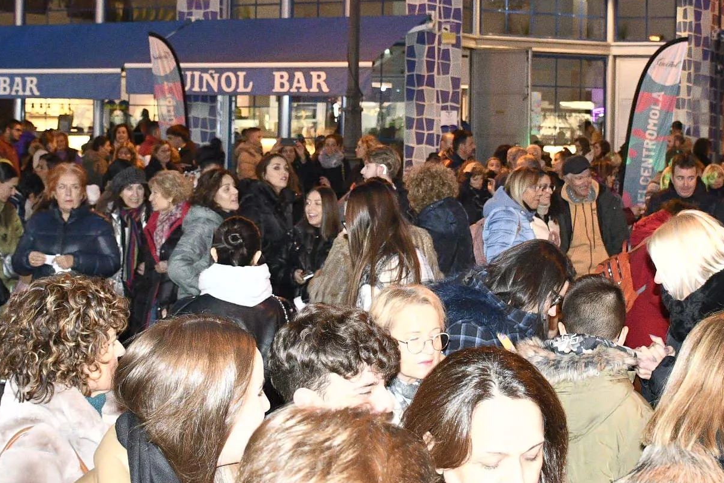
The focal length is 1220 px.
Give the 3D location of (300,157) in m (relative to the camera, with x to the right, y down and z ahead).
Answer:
(-0.69, -0.95, 13.88)

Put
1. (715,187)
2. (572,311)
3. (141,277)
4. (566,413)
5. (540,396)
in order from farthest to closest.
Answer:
(715,187) → (141,277) → (572,311) → (566,413) → (540,396)

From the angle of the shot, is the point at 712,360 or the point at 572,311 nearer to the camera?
the point at 712,360

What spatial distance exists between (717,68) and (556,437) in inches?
681

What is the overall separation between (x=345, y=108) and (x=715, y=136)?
7.80 metres

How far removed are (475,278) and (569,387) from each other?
3.82ft

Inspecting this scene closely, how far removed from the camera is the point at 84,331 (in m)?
3.66

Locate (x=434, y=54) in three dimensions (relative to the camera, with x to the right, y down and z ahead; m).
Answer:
(1.07, -2.75, 17.81)

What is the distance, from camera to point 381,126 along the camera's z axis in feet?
61.1

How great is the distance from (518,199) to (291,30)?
1117 cm

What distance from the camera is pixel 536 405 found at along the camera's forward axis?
9.96ft

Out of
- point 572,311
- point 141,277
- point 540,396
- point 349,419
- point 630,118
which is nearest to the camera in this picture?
point 349,419

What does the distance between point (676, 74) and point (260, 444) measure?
38.5 ft

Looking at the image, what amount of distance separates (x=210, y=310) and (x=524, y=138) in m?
14.6

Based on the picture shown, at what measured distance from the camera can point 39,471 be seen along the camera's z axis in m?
3.42

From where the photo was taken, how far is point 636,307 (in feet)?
22.6

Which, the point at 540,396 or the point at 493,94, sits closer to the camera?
the point at 540,396

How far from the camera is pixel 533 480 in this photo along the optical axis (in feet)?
9.68

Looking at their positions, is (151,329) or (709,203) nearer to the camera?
(151,329)

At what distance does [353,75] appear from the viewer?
13.6m

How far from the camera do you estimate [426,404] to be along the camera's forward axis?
3.10 metres

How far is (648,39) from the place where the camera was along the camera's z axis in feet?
63.5

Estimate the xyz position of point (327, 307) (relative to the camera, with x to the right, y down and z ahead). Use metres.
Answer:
(-0.11, 0.21, 3.99)
